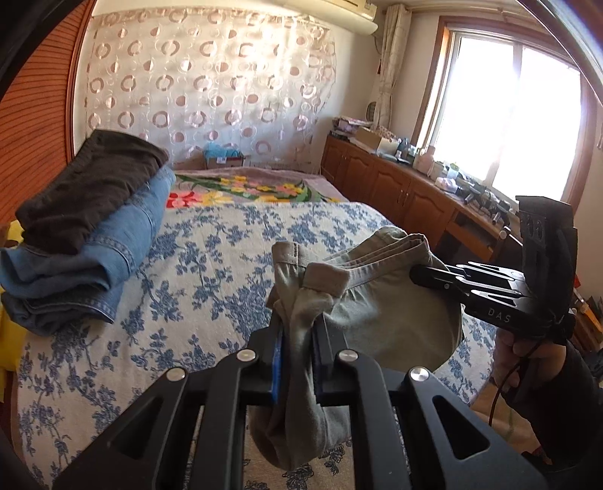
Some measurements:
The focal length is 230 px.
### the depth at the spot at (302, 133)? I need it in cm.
200.3

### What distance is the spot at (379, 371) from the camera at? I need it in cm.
6.6

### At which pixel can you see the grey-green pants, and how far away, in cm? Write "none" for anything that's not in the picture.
(380, 320), 15.5 centimeters

